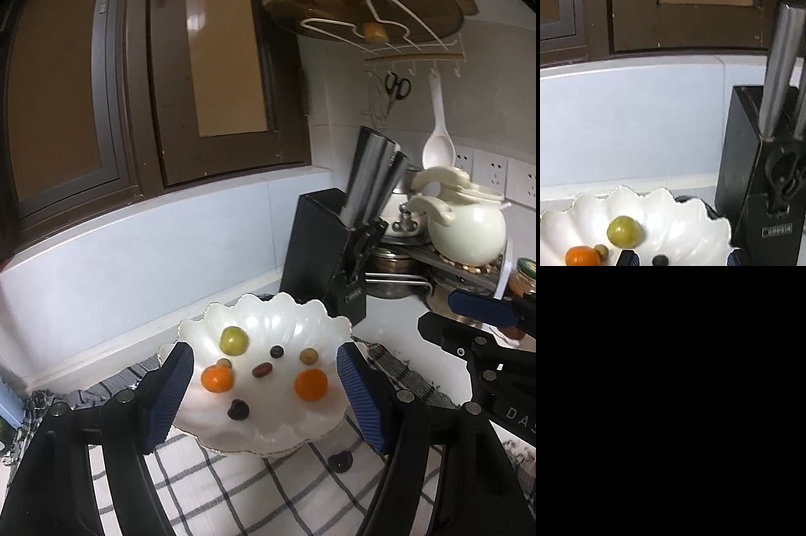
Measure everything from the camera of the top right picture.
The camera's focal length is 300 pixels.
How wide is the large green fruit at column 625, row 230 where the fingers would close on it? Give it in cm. 5.1cm
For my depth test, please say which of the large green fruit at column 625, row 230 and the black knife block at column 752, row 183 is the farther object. The large green fruit
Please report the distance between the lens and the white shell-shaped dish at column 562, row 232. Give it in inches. 16.0in
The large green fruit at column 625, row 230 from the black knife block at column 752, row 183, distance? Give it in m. 0.187m
